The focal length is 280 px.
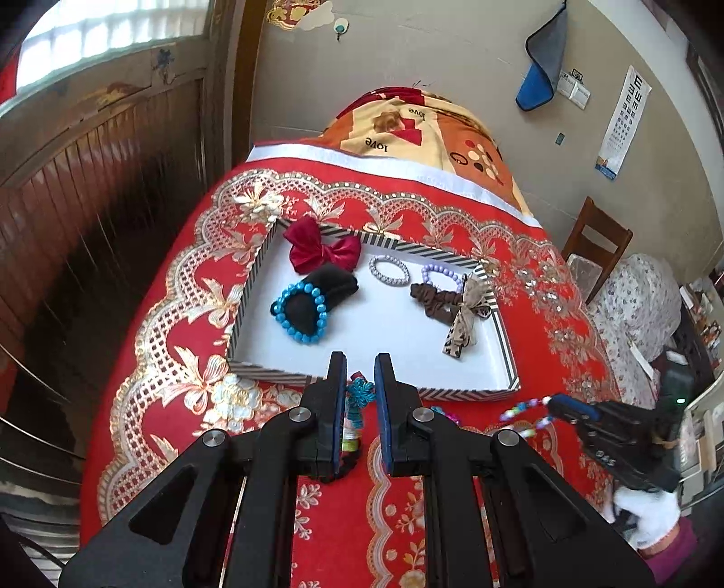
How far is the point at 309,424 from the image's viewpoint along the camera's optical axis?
0.248ft

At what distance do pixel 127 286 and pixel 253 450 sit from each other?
497 mm

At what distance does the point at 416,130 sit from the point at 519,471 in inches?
26.80

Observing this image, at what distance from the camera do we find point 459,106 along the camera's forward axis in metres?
0.65

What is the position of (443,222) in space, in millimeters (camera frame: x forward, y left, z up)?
(509, -164, 142)

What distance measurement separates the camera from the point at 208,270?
33.5cm

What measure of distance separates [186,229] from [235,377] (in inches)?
10.26

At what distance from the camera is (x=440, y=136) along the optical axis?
2.037 ft

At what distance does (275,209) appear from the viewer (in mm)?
443

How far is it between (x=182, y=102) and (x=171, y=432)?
1.915 ft

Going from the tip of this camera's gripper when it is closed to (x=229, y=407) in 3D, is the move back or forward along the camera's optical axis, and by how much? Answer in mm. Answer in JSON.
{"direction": "forward", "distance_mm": 108}

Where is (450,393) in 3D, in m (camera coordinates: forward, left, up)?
(0.272, -0.097, -0.102)

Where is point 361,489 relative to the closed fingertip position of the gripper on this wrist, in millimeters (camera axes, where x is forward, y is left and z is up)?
(87, -3, -147)

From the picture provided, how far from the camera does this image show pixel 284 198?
1.483 ft

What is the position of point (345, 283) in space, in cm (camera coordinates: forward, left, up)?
(34.2, 1.6, 1.6)

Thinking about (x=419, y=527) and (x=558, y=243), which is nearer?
(x=419, y=527)

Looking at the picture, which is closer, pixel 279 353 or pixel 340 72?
pixel 279 353

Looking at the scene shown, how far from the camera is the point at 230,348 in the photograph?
242mm

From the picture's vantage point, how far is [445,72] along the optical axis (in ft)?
1.91

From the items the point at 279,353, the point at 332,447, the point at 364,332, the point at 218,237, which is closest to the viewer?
the point at 332,447

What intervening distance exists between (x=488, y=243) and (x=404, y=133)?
30.9cm

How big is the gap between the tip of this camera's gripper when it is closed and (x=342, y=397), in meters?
0.04

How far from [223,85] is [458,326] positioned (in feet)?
2.50

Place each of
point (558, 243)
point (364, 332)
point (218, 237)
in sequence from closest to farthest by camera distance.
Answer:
1. point (364, 332)
2. point (218, 237)
3. point (558, 243)

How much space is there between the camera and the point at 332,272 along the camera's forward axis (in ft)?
1.11

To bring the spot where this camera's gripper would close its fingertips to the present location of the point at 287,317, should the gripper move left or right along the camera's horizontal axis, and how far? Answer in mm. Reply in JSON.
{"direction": "left", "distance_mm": 76}

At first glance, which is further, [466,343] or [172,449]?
[466,343]
